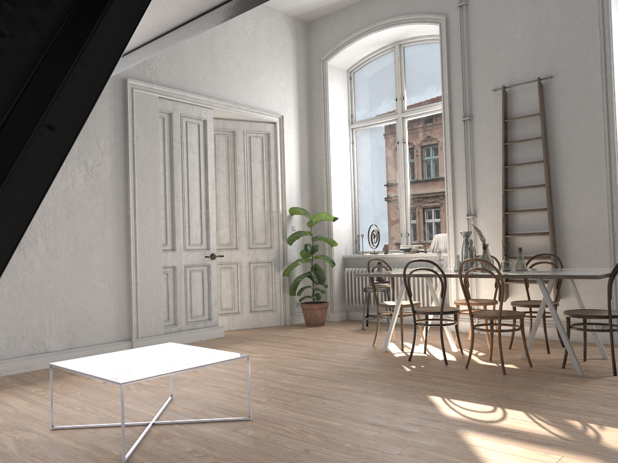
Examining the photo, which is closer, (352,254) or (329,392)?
(329,392)

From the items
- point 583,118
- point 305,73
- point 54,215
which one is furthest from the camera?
point 305,73

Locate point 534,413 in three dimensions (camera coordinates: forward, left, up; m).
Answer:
(3.21, -1.35, -1.07)

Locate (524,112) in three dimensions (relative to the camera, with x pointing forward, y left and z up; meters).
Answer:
(5.87, -2.36, 1.36)

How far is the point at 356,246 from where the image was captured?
315 inches

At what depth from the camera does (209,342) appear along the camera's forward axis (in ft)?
20.3

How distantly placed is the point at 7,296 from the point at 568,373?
4792mm

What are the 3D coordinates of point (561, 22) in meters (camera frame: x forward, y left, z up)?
(5.62, -2.65, 2.24)

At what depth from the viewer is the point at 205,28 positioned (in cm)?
338

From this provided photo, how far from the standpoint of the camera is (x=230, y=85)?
6.85m

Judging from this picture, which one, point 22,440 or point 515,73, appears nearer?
point 22,440

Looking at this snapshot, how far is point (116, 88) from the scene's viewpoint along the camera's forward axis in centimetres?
567

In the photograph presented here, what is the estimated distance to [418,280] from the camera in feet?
22.7

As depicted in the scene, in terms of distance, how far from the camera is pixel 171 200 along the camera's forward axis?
6.15 m

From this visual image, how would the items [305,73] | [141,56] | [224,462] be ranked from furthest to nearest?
1. [305,73]
2. [141,56]
3. [224,462]

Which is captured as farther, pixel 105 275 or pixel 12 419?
pixel 105 275

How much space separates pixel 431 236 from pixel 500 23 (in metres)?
2.71

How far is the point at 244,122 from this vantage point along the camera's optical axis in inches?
285

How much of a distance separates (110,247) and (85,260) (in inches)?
11.7

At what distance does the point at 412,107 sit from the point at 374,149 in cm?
82

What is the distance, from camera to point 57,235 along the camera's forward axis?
514 cm

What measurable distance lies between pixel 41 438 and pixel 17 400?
3.37 ft

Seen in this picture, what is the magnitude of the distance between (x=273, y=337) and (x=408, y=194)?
274cm
